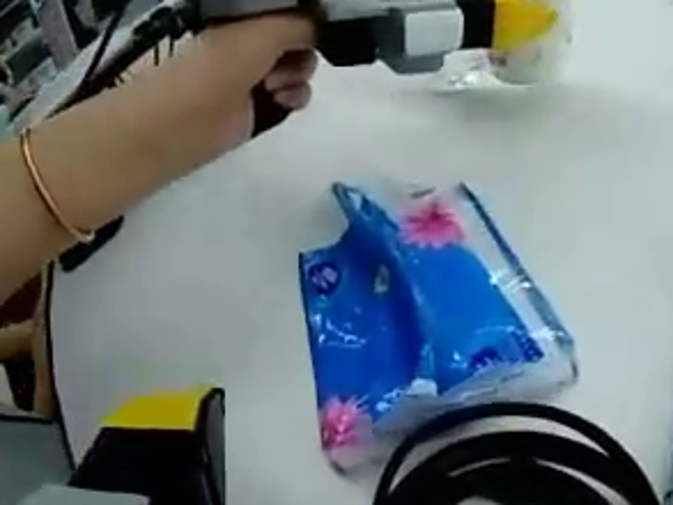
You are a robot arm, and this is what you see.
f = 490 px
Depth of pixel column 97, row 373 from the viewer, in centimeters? Looks like 32.6cm.
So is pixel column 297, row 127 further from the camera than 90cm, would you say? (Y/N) N
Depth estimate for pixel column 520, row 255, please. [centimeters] 21.8cm, roughly.
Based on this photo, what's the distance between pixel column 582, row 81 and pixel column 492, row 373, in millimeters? Somewhere around 232mm.
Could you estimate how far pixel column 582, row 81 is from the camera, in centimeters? Around 28.3cm.
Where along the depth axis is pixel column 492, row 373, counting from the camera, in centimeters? 15.8cm from the camera.
